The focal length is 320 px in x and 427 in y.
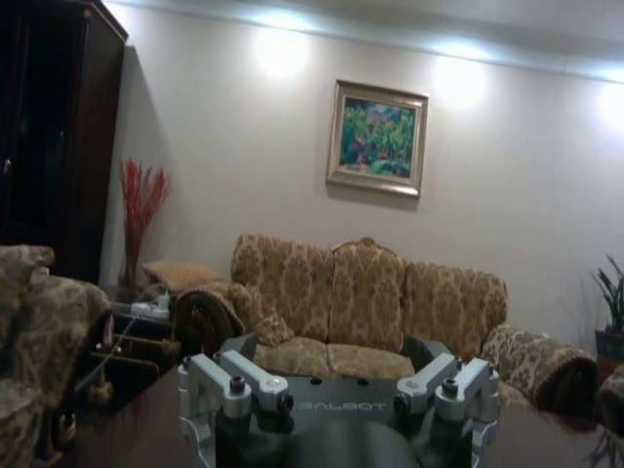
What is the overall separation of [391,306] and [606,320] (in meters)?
1.945

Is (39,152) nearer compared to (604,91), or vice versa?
(39,152)

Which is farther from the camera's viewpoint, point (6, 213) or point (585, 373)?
point (6, 213)

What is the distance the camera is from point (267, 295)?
2270mm

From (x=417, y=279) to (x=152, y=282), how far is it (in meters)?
1.899

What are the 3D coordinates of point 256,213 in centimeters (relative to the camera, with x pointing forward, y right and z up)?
(267.2, -50.0, 15.2)

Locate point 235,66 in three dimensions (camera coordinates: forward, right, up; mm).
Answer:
(2740, -701, 1108)

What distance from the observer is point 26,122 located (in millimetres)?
2256

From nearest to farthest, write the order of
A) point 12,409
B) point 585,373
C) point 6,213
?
point 12,409 → point 585,373 → point 6,213

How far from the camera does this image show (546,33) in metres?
2.749

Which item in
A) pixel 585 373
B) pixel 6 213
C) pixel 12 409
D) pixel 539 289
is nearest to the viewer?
pixel 12 409

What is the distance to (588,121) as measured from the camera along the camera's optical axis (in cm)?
272.2

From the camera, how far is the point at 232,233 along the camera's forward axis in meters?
2.662

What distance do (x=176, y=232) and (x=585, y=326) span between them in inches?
137.77

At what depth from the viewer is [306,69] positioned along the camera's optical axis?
8.987 ft

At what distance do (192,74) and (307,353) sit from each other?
6.812ft

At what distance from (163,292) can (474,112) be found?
8.837 feet

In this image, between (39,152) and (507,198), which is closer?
(39,152)

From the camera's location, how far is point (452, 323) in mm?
2268

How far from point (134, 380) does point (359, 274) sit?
1.524 meters

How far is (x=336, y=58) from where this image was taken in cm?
274.6

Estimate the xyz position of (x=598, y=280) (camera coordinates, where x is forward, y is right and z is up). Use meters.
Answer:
(2.663, 2.394, -0.278)

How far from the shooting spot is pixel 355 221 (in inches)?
105.54
